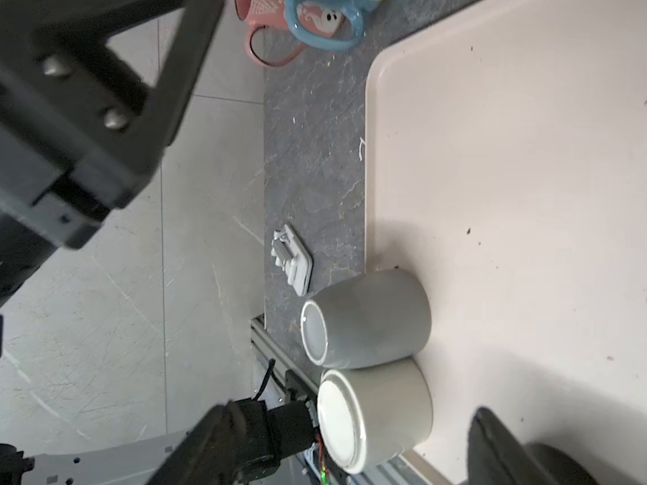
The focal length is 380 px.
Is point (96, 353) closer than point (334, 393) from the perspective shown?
No

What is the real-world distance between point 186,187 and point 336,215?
39.4 cm

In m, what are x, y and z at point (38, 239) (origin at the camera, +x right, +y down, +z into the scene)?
(-0.117, -0.002, 0.166)

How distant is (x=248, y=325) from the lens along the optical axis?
2.838 ft

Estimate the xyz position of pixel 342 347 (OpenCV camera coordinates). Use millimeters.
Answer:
(17, 80, 323)

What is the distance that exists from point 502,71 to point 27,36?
0.888ft

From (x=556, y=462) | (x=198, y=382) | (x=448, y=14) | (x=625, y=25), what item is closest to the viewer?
(x=625, y=25)

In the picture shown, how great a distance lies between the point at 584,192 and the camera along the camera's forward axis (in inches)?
8.65

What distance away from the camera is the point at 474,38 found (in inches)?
11.02

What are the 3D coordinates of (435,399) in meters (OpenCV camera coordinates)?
(0.104, 0.134, 0.355)

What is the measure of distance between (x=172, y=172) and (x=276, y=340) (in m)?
0.362

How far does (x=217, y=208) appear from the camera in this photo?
2.611ft

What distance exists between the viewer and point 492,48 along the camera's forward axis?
267mm

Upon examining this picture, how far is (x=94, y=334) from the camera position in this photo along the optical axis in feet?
2.395

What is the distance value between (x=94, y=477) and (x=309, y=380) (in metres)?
0.284

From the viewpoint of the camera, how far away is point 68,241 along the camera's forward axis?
13.9 cm

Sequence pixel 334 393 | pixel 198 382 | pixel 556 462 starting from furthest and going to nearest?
pixel 198 382, pixel 334 393, pixel 556 462

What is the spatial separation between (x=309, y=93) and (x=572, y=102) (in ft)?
1.301

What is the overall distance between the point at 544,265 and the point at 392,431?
187mm

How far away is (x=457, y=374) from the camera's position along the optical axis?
0.329 metres

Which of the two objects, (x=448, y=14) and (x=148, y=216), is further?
(x=148, y=216)

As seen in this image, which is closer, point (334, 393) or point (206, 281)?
point (334, 393)

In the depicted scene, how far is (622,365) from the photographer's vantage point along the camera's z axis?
211mm
